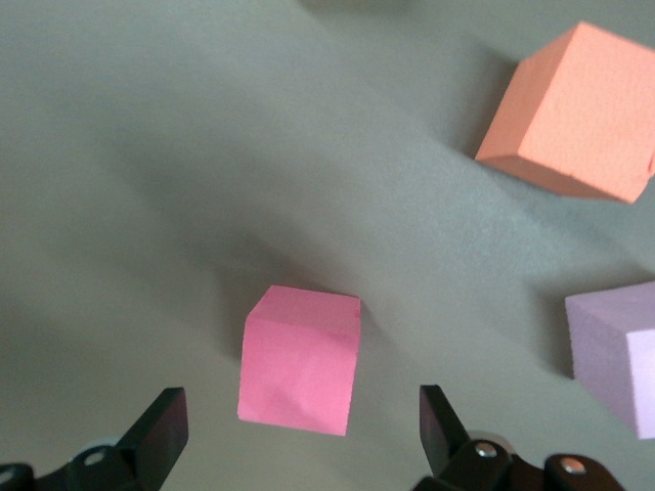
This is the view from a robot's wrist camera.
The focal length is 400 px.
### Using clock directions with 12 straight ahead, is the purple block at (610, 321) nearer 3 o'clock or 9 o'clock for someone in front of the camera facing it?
9 o'clock

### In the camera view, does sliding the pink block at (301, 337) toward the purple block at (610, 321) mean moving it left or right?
Right

